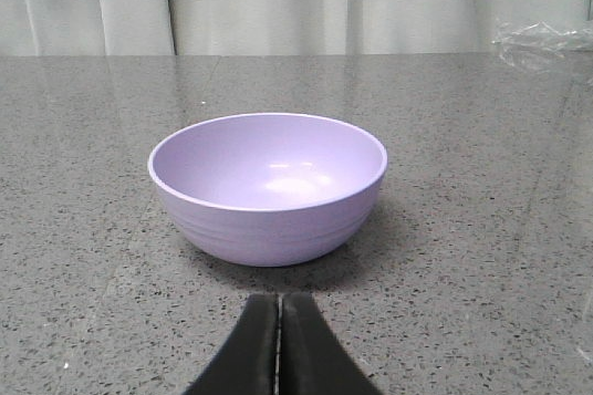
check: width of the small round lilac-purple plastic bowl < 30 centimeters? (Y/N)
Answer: Y
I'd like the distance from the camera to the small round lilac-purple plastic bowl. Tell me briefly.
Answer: Roughly 36.6 centimeters from the viewpoint.
